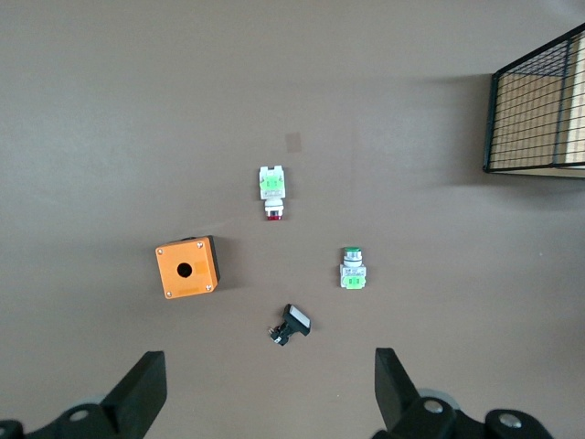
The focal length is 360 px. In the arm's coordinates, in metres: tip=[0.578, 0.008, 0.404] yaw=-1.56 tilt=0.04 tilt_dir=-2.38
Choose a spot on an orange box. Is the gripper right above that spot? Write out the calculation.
Orange box: at (187, 261)
Where the gripper would land: (282, 232)
Offset right in the picture ≈ -0.136 m
Offset up in the picture ≈ -0.031 m
Picture right, in the arm's axes = (cos(yaw), sin(yaw)) = (cos(-1.56), sin(-1.56)) = (0.011, -1.000)
Picture up, in the arm's axes = (-sin(yaw), cos(yaw)) = (1.000, 0.011)
Move = offset right × picture right + offset up × picture up = -0.136 × (0.011, -1.000) + (-0.031) × (1.000, 0.011) = (-0.032, 0.136) m
Target = tip + move = (0.578, 0.008) + (-0.032, 0.136) = (0.546, 0.144) m
Distance to move = √((-0.032)² + 0.136²) = 0.140 m
Lined up (within 0.02 m)? 0.140 ≥ 0.02, so no
